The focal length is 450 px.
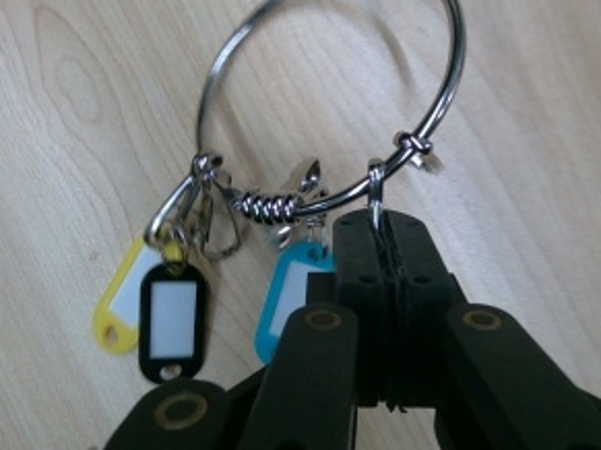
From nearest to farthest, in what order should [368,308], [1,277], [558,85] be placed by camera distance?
[368,308]
[558,85]
[1,277]

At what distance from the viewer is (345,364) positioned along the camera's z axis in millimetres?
63

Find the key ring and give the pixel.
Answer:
[333, 95]

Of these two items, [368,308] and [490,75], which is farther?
[490,75]

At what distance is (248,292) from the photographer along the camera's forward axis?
0.16 meters

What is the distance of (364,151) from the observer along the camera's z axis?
155mm

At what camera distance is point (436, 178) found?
0.503 feet

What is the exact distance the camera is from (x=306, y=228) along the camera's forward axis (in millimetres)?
157

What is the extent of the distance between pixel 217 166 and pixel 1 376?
0.11 metres

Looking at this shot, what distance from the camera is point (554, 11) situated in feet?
0.47

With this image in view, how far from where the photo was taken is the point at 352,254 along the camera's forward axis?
0.300 feet

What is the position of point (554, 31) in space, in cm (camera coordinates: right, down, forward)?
(8.7, -6.6, 14.5)

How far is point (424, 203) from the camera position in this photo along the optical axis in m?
0.15

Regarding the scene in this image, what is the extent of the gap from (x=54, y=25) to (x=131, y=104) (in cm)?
3.8

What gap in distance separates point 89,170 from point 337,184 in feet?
0.29

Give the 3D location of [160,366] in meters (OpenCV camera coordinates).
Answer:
(-0.048, 0.049, 0.161)

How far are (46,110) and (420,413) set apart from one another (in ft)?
0.56

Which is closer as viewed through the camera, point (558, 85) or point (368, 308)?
point (368, 308)
